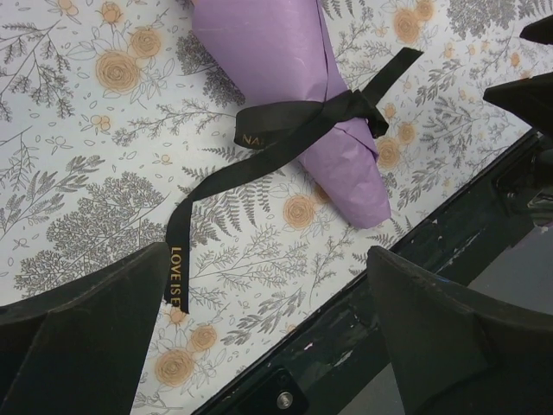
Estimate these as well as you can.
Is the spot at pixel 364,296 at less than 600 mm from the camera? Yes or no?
Yes.

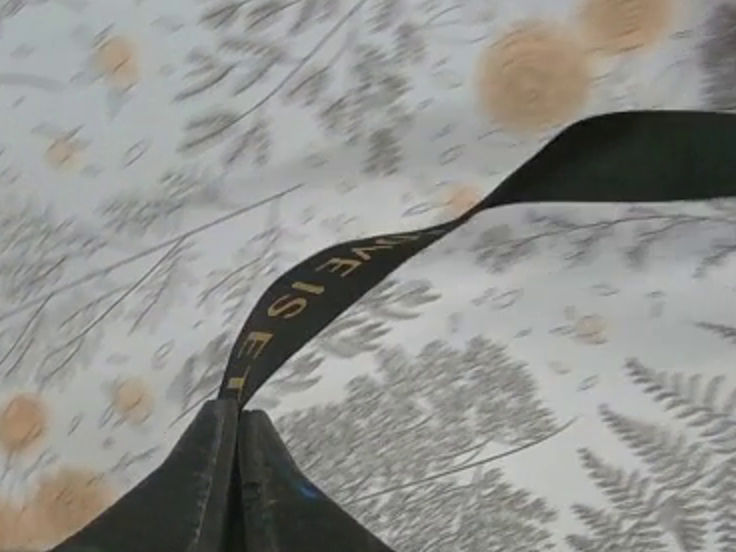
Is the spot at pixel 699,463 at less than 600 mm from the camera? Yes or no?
Yes.

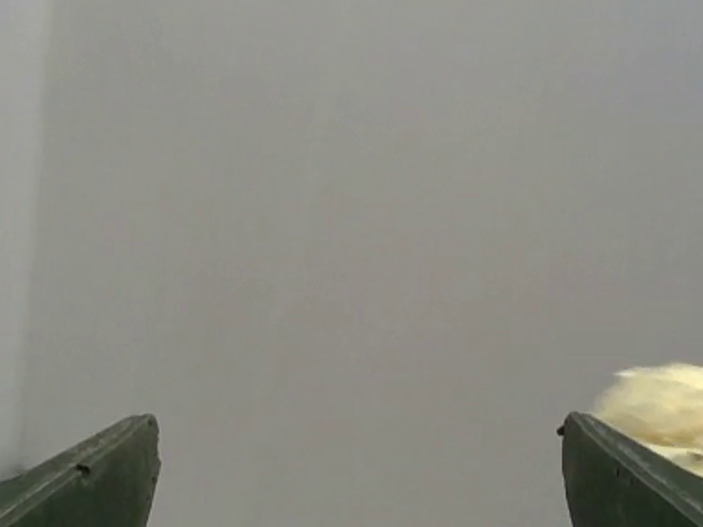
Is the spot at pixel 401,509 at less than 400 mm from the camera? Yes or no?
No.

